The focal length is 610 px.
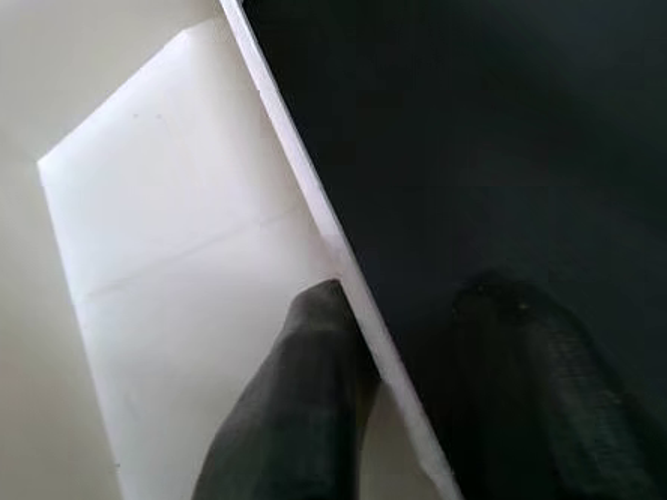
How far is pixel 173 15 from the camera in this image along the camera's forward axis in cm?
16.3

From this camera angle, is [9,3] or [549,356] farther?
[9,3]

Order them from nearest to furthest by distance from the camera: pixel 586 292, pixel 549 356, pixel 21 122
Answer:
pixel 549 356 → pixel 586 292 → pixel 21 122

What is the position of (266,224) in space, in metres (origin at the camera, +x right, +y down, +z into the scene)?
(-0.015, -0.006, 0.139)

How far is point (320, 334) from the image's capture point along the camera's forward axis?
2.93 inches

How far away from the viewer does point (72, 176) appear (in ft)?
0.539

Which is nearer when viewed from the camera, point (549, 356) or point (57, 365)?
point (549, 356)

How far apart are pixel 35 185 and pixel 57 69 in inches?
1.20

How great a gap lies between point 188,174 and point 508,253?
7.9cm

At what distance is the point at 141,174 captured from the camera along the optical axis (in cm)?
15.7

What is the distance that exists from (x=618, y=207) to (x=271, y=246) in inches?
2.85

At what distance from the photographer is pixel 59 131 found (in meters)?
0.169

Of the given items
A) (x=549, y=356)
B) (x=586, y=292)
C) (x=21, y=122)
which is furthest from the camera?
(x=21, y=122)

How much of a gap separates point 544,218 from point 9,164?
0.430 ft

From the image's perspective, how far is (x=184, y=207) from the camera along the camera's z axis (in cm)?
14.8

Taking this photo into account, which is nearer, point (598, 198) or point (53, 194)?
point (598, 198)

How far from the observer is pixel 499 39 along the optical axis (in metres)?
0.141

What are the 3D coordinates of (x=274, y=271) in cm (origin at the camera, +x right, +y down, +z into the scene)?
(-1.3, 0.5, 13.4)

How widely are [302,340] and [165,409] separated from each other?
2.71 inches

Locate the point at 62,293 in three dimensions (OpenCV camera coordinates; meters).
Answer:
(-0.064, 0.010, 0.147)

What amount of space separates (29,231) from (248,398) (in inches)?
4.15

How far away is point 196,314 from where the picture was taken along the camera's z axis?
0.137m

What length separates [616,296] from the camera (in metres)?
0.111
